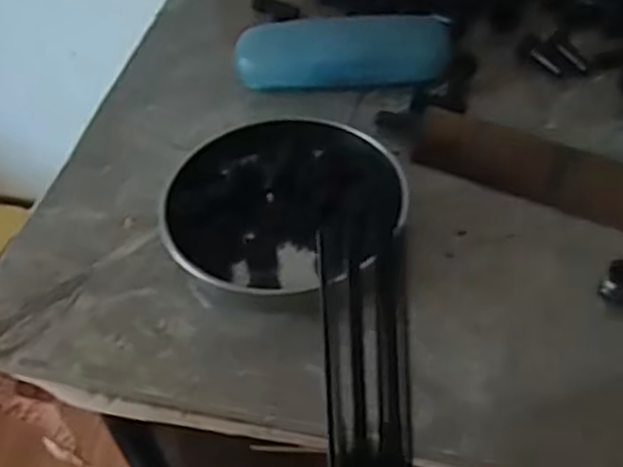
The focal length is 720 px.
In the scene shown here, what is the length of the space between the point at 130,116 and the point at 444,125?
222 mm

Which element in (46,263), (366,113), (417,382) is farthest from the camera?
(366,113)

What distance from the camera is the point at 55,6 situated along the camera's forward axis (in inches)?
70.92

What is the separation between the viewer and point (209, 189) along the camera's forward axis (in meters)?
0.44

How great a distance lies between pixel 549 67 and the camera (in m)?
0.53

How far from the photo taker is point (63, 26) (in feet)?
5.99

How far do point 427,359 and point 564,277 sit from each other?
98 millimetres

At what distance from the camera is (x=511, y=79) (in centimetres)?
52.3

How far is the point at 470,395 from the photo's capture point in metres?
0.36

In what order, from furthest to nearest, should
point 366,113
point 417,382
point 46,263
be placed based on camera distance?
point 366,113 > point 46,263 > point 417,382

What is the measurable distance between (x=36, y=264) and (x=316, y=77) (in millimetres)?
233

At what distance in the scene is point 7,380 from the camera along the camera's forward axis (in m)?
0.43

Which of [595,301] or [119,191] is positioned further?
[119,191]

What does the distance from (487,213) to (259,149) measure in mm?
148

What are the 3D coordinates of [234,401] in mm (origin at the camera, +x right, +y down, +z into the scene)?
(-39, 86, 369)

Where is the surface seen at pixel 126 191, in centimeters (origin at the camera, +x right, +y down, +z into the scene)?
(-12.1, -2.7, 47.3)

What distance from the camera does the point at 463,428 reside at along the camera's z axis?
352mm

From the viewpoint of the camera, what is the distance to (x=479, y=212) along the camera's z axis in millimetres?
444

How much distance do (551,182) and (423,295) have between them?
11.8 centimetres

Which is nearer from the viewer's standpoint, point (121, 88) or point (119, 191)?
point (119, 191)

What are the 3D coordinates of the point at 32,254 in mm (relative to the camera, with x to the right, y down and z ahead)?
(-169, 13, 436)

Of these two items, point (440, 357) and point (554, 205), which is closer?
point (440, 357)

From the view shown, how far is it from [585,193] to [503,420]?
16.1 cm
